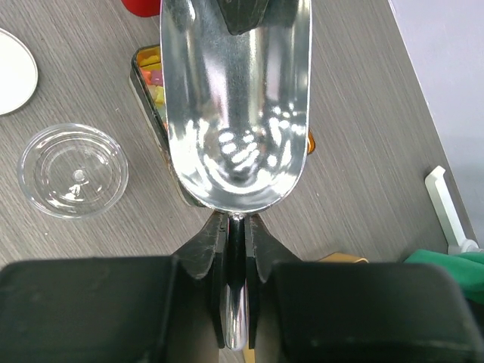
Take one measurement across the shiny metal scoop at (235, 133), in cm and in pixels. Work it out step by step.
Physical span: about 7.1 cm
Edge pixels: (235, 35), (235, 212)
Apparent span = 212 - 35 = 177 px
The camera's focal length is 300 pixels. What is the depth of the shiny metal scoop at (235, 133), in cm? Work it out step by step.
Depth = focal length * physical span / apparent span = 300 * 7.1 / 177 = 12.0 cm
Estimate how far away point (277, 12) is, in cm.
11.2
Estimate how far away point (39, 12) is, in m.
0.293
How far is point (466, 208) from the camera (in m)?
0.601
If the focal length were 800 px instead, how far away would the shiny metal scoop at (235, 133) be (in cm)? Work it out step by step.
Depth = focal length * physical span / apparent span = 800 * 7.1 / 177 = 32.1 cm
